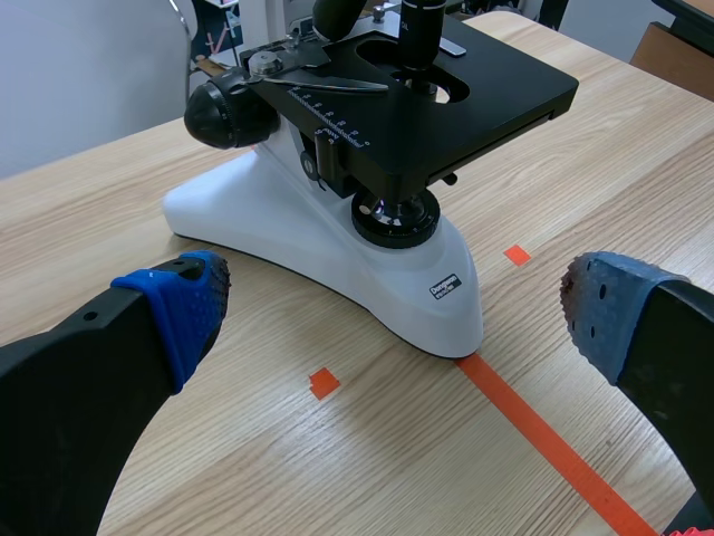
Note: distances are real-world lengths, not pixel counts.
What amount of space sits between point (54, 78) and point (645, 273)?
1.448 m

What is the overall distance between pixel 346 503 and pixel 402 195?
19.8cm

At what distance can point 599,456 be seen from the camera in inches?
11.74

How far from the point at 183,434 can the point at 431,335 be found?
0.614 ft

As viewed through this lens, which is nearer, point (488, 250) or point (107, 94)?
point (488, 250)

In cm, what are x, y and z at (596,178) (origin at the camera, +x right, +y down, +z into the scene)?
(26.2, -10.9, 48.6)

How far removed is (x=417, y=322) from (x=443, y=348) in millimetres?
30

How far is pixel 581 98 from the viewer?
593mm

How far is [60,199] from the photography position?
1.492 feet

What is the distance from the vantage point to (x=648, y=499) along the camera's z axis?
28.1 cm

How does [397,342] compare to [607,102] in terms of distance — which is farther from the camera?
[607,102]

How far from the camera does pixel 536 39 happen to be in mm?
707

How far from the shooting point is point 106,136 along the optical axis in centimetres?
132.8

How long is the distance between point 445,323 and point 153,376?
245 mm

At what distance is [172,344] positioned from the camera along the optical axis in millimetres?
94

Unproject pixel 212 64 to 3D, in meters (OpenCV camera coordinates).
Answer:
(-0.416, -0.594, 1.220)

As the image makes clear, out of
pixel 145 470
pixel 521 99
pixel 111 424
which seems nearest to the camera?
pixel 111 424

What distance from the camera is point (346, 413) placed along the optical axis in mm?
314

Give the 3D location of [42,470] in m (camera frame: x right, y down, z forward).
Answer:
(-0.047, 0.029, 0.064)

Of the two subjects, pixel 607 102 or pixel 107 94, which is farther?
pixel 107 94

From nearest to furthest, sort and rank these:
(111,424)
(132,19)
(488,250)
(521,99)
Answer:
(111,424) < (521,99) < (488,250) < (132,19)

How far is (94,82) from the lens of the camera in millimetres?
1220

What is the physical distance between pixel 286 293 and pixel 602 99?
51.5 cm
